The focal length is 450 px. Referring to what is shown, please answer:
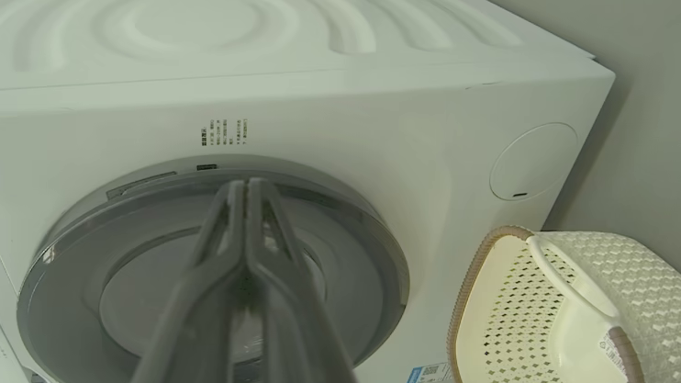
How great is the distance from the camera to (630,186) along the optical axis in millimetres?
573

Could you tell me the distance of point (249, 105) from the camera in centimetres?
41.4

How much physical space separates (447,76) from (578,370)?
0.44 m

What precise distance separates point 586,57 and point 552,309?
0.33 m

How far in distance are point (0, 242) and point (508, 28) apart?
65.8cm

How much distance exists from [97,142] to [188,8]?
235mm

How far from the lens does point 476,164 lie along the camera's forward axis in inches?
21.68

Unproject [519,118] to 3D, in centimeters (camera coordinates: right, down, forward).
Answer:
(18.7, -7.8, 52.3)

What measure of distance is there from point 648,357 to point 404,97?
290 mm

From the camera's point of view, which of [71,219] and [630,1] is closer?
[71,219]

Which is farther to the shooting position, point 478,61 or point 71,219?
point 478,61

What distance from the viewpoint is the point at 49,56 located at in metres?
0.41

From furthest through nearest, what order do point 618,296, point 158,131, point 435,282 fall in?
point 435,282, point 618,296, point 158,131

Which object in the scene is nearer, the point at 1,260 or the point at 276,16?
the point at 1,260

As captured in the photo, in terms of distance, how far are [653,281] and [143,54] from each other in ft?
1.78

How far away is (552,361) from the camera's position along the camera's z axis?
70.4 cm

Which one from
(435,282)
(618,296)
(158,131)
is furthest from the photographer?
(435,282)

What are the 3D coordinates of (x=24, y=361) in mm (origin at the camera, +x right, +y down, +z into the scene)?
(-410, 227, 552)

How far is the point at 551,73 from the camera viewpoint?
51.3 centimetres

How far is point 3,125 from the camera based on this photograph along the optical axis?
0.35 meters

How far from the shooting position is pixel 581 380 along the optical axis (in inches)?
26.48

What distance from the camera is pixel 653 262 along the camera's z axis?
53.7 centimetres

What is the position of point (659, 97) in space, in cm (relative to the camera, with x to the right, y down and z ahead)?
(32.6, -9.9, 52.5)
